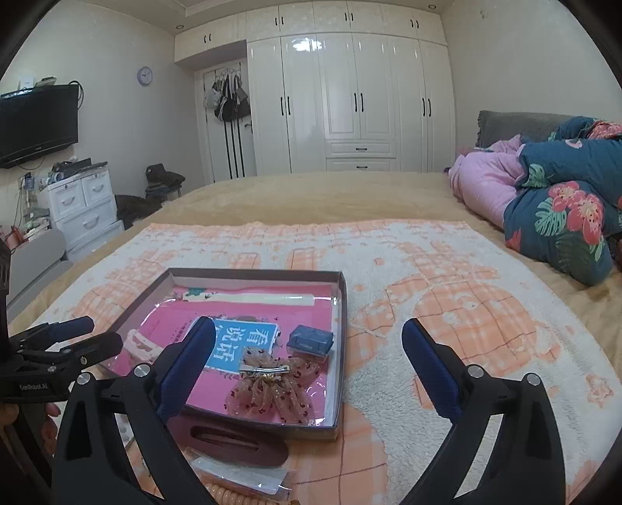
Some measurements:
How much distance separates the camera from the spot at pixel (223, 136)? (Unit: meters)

2.88

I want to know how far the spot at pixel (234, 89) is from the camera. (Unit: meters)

2.51

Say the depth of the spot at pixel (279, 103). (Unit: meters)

2.21

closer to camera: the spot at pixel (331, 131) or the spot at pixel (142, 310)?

spot at pixel (142, 310)

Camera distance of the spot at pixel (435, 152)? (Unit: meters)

2.27

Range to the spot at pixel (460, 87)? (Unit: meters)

1.75

